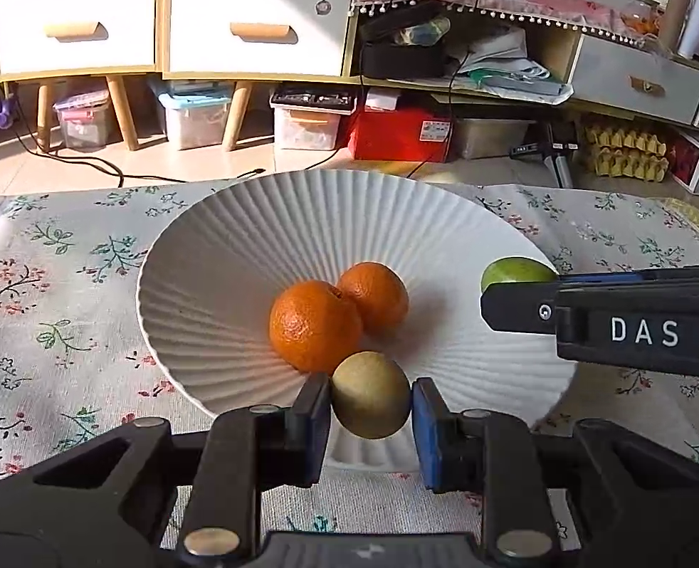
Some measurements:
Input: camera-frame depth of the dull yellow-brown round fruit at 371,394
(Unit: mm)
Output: 136
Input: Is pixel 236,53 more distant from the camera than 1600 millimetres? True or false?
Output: False.
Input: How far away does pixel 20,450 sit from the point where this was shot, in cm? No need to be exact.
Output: 18
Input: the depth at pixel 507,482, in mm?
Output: 76
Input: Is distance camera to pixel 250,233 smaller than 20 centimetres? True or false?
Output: False.
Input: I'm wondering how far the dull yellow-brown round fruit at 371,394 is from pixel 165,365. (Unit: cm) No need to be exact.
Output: 9
